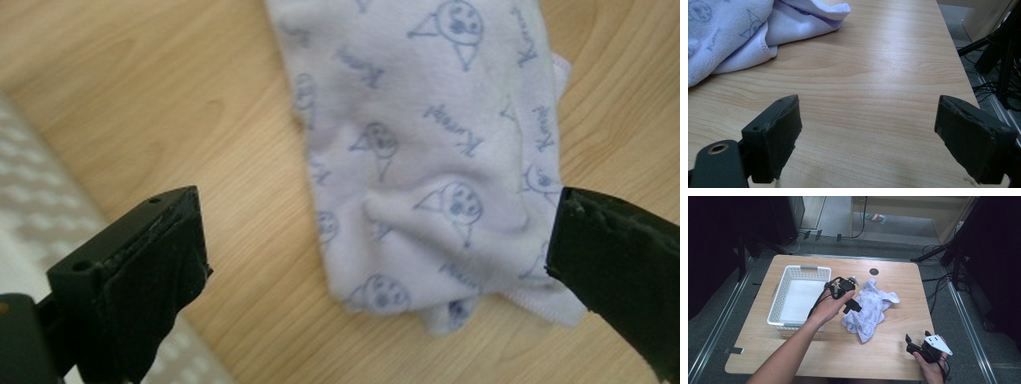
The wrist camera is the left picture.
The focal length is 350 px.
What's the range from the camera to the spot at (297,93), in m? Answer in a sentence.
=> The estimated depth of the spot at (297,93) from the camera is 0.180 m.
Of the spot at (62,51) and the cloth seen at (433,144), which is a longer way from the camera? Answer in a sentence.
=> Depth comparison of the spot at (62,51) and the cloth seen at (433,144): the farther is the spot at (62,51).
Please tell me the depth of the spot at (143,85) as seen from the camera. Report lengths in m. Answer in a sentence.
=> In camera coordinates, the spot at (143,85) has a depth of 0.201 m.
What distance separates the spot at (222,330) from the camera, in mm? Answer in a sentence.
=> In camera coordinates, the spot at (222,330) has a depth of 190 mm.
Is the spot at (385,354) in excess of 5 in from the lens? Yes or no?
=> yes
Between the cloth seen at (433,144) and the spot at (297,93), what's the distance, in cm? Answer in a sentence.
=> The actual distance between the cloth seen at (433,144) and the spot at (297,93) is close to 7.6 cm.
